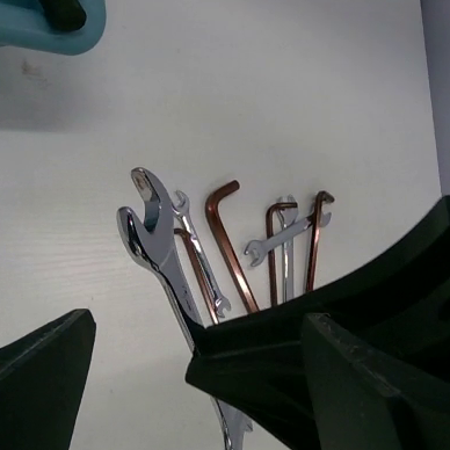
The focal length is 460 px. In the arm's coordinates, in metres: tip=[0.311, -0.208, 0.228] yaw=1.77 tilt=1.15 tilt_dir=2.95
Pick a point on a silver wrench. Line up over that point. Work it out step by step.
Silver wrench: pixel (147, 239)
Where the gripper would land: (13, 322)
Gap right in the picture: about -0.011 m, after correcting for the viewing angle (in raw pixels, the point is right of the landing spot)
Gap up in the picture: about 0.029 m
Picture right, in the arm's axes = (cos(yaw), sin(yaw)) = (cos(1.77), sin(1.77)) = (-0.198, 0.980)
Picture up, in the arm's axes = (-sin(yaw), cos(yaw)) = (-0.980, -0.198)
Move = gap right * picture right + gap up * picture up = -0.011 * (-0.198, 0.980) + 0.029 * (-0.980, -0.198) = (-0.026, -0.017) m
Goal = tip + move = (0.311, -0.208) + (-0.026, -0.017) = (0.285, -0.225) m
Length of the move = sqrt((-0.026)^2 + (-0.017)^2) = 0.031 m
Already lined up (within 0.02 m)? 0.031 >= 0.02, so no
